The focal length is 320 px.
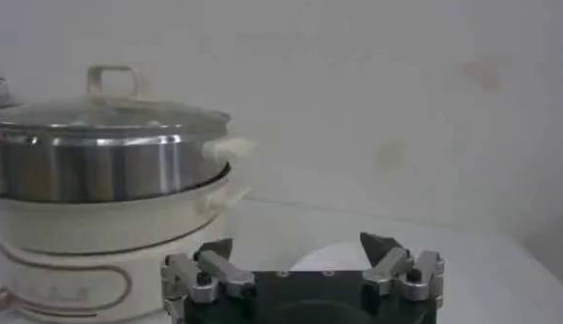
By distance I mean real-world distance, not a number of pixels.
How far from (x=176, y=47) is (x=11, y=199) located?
0.524 metres

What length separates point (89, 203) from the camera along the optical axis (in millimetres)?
303

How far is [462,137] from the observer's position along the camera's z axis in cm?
62.4

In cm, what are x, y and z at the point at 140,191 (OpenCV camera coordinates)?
(-14.2, 3.0, 32.3)

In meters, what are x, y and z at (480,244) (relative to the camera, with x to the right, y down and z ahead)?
(0.387, 0.159, 0.609)

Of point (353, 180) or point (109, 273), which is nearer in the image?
point (109, 273)

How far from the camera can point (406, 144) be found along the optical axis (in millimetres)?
651

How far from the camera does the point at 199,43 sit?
0.718m

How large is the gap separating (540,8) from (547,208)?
0.371 meters

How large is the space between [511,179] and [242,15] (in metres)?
0.639

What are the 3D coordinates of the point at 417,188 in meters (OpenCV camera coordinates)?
(0.284, 0.054, 0.661)

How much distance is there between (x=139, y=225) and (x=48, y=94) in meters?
0.728

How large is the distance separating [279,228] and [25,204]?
1.370 ft

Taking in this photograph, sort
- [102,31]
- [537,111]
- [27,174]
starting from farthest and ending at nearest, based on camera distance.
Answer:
[102,31] > [537,111] > [27,174]

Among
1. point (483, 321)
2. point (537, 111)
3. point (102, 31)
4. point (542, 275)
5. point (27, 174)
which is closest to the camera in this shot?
point (27, 174)

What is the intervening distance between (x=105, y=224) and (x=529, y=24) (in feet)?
2.413

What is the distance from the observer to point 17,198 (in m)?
0.299

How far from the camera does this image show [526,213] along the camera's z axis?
2.052 ft

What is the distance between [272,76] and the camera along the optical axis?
0.690m

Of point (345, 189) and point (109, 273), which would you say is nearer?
point (109, 273)

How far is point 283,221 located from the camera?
657 mm

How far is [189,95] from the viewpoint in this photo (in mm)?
742

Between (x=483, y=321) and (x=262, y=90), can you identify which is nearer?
(x=483, y=321)
